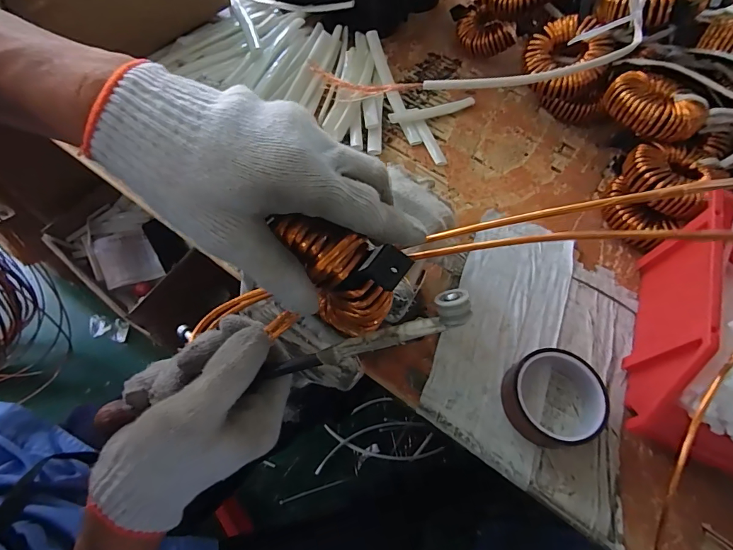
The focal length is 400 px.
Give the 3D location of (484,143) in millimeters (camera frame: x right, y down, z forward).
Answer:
(171, -190, 599)

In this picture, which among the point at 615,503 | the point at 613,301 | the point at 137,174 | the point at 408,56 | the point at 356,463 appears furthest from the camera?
the point at 356,463

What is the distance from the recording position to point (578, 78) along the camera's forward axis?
1.856ft

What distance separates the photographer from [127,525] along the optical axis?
21.4 centimetres

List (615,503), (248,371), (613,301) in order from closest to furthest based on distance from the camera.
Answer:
(248,371)
(615,503)
(613,301)

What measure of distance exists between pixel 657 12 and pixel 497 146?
0.765 ft

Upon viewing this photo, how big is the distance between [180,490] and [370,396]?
97.5 centimetres

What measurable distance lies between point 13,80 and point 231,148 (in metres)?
0.106

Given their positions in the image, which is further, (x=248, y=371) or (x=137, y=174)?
(x=248, y=371)

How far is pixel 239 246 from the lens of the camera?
209 mm

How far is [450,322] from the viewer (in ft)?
0.757

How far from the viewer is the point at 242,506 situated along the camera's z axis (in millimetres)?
999

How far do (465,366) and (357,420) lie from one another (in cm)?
79.0

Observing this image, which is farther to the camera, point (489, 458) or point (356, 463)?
point (356, 463)

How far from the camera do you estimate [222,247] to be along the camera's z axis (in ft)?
0.682

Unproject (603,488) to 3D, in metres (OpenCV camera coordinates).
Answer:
(0.227, 0.206, 0.387)

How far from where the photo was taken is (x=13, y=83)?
0.185 m

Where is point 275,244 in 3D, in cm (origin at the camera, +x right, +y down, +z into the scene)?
(-5.1, -1.6, 22.1)

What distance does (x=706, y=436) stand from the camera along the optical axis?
1.182 feet

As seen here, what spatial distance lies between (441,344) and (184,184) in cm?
31.9

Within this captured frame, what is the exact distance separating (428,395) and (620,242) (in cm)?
33.9

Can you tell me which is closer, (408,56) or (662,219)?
(662,219)

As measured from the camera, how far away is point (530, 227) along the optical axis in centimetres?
52.9
